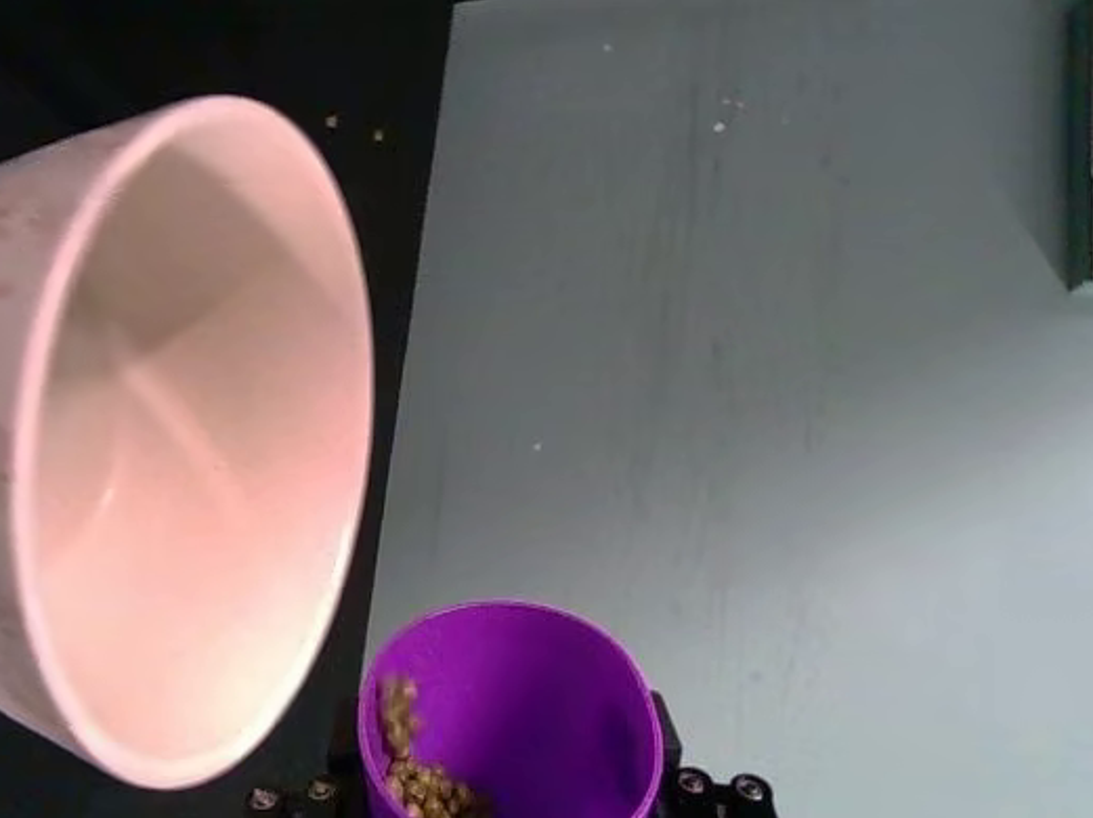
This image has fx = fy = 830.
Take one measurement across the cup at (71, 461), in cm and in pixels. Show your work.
True span ~ 9.8 cm
Edge pixels: (71, 139), (71, 749)
Span in pixels = 749 - 139 = 610 px
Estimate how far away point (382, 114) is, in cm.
42.1
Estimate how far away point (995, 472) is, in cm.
67.2
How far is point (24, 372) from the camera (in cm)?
11.1
